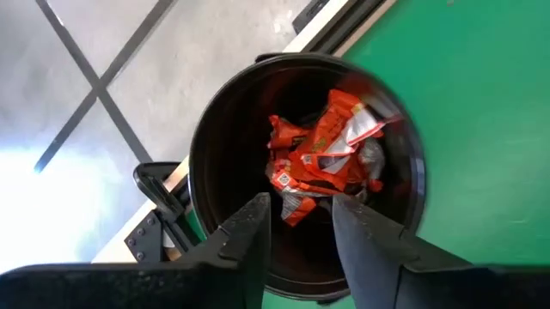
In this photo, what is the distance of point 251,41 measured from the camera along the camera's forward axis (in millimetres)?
1191

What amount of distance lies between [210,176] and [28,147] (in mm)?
2165

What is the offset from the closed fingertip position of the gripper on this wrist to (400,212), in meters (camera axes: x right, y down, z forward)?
(0.068, 0.016, 0.068)

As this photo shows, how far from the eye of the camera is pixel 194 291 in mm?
36

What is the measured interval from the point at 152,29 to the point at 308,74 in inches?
58.16

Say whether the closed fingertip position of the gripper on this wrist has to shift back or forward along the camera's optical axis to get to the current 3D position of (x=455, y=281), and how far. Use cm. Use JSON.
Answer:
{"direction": "back", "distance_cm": 6.6}

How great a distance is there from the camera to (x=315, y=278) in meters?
0.179

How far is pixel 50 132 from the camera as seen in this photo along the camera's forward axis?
1664 mm

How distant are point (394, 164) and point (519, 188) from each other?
110mm

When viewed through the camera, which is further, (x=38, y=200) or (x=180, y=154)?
(x=38, y=200)

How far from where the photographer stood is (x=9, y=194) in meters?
1.826

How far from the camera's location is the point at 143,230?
32.9cm

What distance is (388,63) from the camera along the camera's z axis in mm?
255

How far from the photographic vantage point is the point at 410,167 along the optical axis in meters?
0.151

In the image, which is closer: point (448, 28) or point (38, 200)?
point (448, 28)

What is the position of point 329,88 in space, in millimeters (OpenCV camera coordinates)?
(38, -50, 205)

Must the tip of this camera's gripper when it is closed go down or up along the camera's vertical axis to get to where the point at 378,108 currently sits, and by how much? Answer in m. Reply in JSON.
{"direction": "up", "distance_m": 0.051}

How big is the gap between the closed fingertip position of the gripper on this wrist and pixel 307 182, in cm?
11.5

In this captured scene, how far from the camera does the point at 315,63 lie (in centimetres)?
16.5

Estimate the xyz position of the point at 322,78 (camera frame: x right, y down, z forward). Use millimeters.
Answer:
(31, -53, 188)

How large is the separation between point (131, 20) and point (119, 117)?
0.506 metres

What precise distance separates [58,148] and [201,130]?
1923mm

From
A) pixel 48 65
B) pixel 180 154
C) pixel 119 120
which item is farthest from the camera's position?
pixel 48 65

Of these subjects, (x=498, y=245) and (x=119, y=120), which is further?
(x=119, y=120)

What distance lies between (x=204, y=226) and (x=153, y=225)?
0.560 ft

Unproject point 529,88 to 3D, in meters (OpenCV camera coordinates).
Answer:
(0.201, -0.055, 0.220)

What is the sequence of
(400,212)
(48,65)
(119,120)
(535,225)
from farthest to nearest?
1. (48,65)
2. (119,120)
3. (535,225)
4. (400,212)
